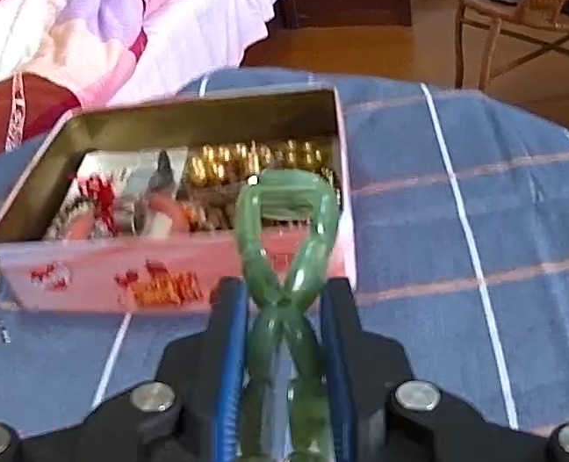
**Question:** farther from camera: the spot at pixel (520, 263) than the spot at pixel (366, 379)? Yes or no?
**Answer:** yes

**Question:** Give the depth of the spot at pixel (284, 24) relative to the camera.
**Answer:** 216.6 cm

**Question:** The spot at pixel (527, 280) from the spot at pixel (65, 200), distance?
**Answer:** 29.1 cm

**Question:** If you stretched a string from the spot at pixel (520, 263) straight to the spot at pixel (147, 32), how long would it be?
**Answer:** 99.6 cm

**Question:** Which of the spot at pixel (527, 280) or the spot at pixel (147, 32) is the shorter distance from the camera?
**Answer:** the spot at pixel (527, 280)

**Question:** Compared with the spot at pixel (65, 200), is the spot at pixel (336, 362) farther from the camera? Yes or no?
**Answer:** no

